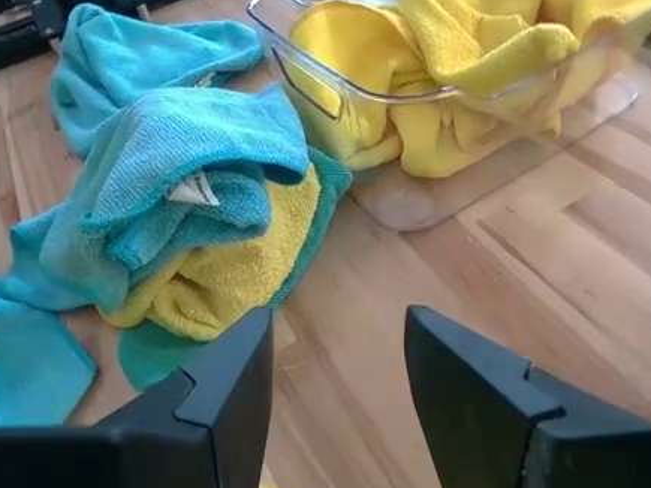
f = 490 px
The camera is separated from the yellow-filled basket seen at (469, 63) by 31.3cm.
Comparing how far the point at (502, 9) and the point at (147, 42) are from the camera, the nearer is the point at (502, 9).
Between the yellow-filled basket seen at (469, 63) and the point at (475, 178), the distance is 7.4cm.
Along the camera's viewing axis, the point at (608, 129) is 34.9cm out.
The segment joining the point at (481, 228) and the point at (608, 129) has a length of 13.1cm.
